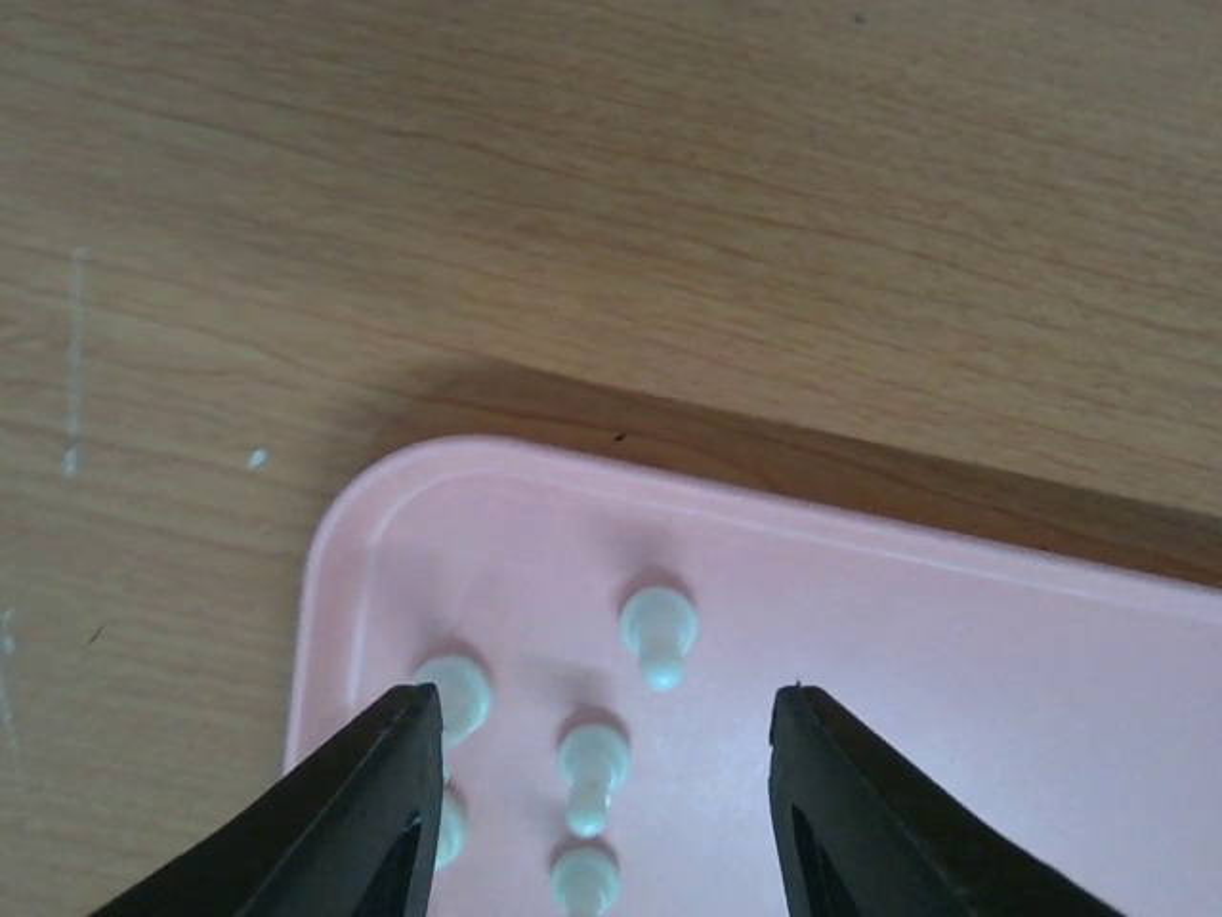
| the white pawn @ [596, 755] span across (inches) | 0.5 |
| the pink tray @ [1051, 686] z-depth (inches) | 6.2 |
